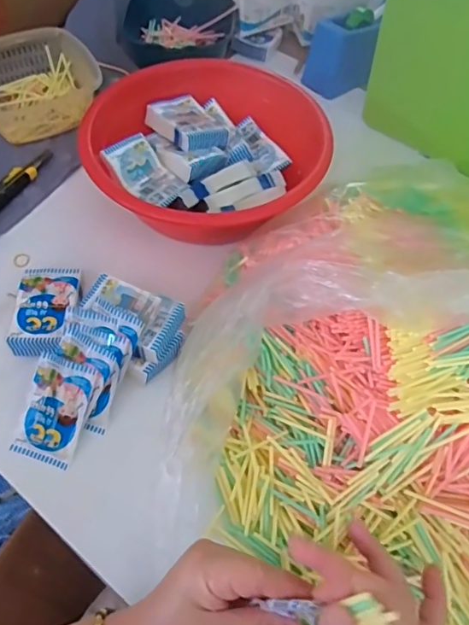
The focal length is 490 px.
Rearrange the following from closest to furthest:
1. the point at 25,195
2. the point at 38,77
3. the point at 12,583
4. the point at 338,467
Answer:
the point at 338,467 → the point at 12,583 → the point at 25,195 → the point at 38,77

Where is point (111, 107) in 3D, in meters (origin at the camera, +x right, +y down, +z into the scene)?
(-0.163, -0.269, 0.664)

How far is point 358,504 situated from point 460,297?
202mm

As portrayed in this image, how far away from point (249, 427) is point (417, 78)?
0.53 metres

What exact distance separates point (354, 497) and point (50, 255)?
46.8cm

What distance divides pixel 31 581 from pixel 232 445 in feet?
0.97

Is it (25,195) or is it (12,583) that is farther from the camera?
(25,195)

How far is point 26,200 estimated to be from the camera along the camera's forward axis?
67.3 cm

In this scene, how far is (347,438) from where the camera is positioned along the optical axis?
0.46m

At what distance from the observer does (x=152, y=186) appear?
631 millimetres

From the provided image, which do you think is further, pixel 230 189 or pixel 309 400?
pixel 230 189

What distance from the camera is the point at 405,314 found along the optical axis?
0.44 m

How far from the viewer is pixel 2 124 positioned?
0.74 m

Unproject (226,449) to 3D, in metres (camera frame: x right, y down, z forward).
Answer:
(-0.007, 0.132, 0.463)

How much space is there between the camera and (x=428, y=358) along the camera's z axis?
467 millimetres

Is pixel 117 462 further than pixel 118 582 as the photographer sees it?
Yes

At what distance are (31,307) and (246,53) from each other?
0.61 metres

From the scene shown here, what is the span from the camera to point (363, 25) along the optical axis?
81.3 centimetres

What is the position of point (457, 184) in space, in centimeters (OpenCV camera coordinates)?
(29.0, -16.5, 66.3)

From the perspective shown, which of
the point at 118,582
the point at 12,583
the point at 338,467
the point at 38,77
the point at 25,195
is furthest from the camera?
the point at 38,77

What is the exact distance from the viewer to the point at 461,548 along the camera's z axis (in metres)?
0.42

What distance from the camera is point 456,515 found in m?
0.42

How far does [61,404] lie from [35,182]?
361mm
